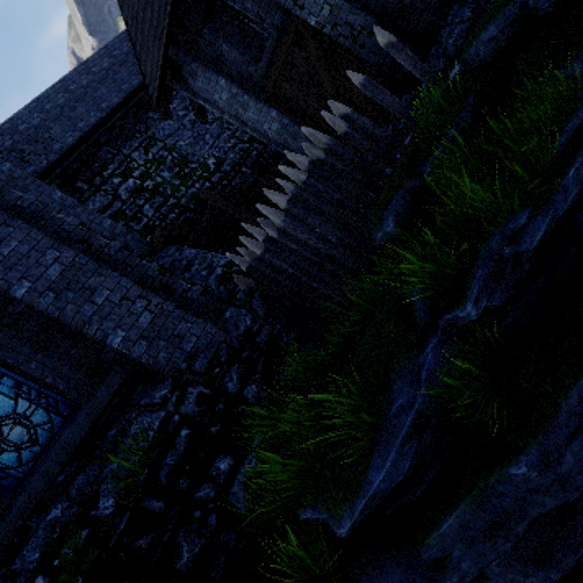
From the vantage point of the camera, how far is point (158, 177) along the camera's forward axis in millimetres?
24316

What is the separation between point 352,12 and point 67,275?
722 centimetres

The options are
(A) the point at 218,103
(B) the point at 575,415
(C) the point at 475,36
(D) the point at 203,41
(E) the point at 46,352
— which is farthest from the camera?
(A) the point at 218,103

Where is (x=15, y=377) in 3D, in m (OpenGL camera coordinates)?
(-3.81, -1.13, -8.47)

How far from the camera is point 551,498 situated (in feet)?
15.0

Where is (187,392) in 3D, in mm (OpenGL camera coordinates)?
(-1439, -1408, -8338)

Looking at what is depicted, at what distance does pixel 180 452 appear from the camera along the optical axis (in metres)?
7.81

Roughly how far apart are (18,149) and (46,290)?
16.7m

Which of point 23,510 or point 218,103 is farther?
point 218,103

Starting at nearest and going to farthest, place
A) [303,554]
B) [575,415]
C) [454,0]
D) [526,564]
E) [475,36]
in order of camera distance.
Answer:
[575,415] < [526,564] < [303,554] < [475,36] < [454,0]

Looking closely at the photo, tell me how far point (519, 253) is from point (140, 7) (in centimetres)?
1214

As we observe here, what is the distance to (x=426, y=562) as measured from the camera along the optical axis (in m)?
5.66

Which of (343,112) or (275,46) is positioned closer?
(343,112)

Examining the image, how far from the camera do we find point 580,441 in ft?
14.3

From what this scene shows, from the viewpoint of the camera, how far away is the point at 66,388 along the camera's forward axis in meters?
8.25

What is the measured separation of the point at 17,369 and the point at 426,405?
6.10 metres

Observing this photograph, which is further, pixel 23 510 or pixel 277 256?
pixel 277 256

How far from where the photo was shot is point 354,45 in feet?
35.0

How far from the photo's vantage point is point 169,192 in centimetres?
2419

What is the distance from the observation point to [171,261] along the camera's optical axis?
50.1ft

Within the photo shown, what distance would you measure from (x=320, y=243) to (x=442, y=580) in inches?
193

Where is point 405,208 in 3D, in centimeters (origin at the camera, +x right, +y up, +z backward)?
(154, 112, -681)

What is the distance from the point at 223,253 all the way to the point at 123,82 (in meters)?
9.65
